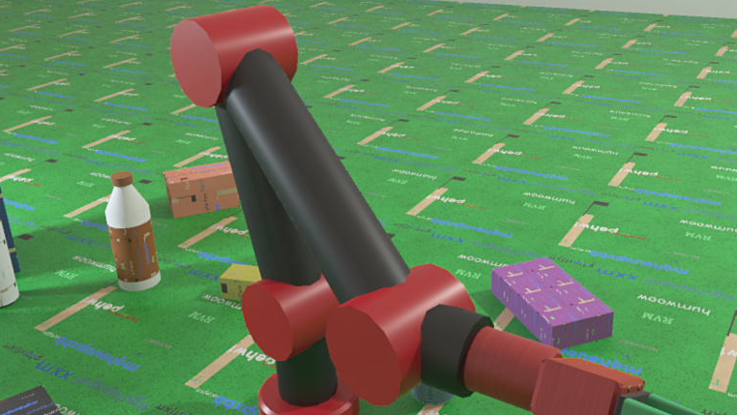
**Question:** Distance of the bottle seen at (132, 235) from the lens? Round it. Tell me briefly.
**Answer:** About 120 centimeters from the camera.

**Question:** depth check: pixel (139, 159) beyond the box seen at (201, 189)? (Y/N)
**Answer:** Y.

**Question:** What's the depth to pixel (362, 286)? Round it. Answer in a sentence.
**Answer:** It's 67 centimeters away.

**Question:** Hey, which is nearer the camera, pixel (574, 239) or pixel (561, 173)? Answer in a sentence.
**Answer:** Pixel (574, 239) is closer to the camera.

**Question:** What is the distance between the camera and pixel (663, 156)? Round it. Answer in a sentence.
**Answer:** Its depth is about 166 centimeters.

